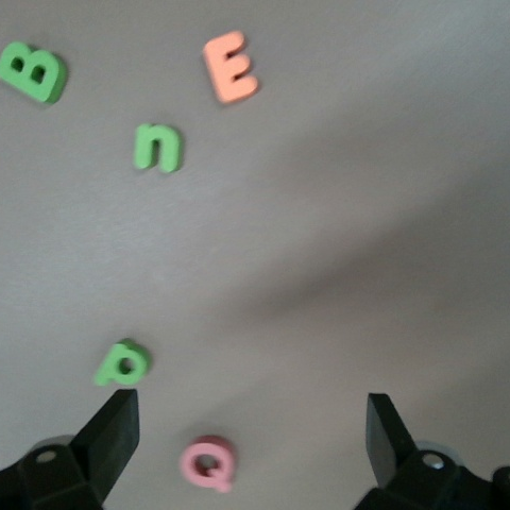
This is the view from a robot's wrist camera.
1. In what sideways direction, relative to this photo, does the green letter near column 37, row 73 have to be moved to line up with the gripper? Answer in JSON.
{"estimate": "right"}
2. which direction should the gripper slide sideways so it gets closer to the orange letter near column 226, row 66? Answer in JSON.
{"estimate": "left"}
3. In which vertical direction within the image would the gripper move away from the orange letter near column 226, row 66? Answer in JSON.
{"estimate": "down"}
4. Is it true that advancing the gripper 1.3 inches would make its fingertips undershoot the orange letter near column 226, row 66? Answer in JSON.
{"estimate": true}
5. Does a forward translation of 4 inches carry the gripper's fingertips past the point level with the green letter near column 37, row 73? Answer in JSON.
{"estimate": true}
